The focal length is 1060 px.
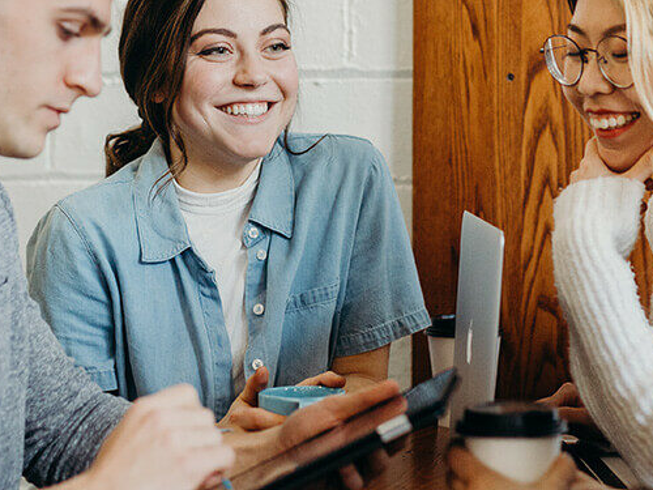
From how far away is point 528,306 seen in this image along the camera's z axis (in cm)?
179

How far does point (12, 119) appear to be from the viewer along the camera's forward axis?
0.92 metres

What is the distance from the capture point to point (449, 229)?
5.89 ft

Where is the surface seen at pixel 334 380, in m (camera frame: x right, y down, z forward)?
(0.01, 0.17, 1.33)

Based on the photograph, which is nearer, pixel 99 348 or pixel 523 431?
pixel 523 431

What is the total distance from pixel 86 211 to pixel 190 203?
0.17 meters

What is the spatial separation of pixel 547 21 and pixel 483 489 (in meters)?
1.09

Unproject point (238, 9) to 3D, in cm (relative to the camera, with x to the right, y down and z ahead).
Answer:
(-13, -35, 156)

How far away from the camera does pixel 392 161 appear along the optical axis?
5.98 feet

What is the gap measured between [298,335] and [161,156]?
35 centimetres

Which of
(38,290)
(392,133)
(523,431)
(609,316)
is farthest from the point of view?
(392,133)

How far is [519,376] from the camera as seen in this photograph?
1.80 meters

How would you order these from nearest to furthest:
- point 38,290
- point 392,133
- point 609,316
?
point 609,316 → point 38,290 → point 392,133

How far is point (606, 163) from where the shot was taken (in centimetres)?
151

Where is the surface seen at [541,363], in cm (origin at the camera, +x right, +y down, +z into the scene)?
(36, 20, 179)

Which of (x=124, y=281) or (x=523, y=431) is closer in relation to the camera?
(x=523, y=431)

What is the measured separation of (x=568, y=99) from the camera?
5.37 ft

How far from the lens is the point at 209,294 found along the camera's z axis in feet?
5.14

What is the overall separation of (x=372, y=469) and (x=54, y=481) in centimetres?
38

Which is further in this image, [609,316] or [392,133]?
[392,133]

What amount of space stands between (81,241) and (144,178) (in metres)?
0.15

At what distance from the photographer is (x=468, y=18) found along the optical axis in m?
1.75

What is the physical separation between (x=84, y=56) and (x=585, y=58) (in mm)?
792
